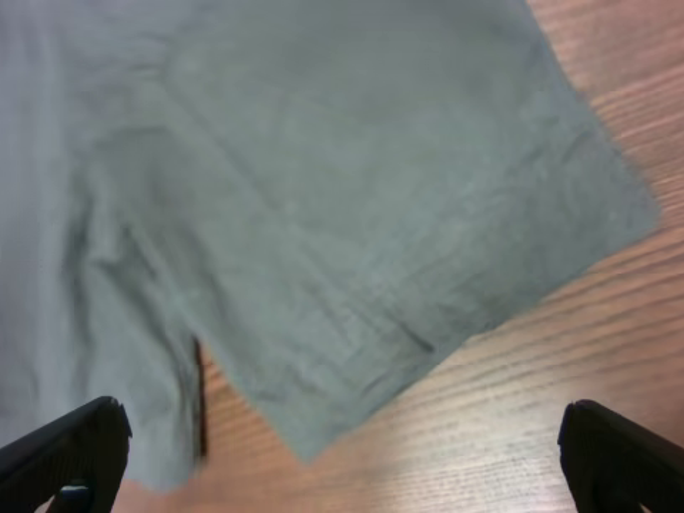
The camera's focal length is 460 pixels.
the point at (262, 339)/the point at (570, 335) closer to camera:
The point at (570, 335)
the point at (495, 224)/the point at (175, 87) closer to camera:
The point at (495, 224)
the point at (250, 366)/the point at (604, 101) closer to camera:
The point at (604, 101)
distance camera to the point at (317, 348):
321 mm
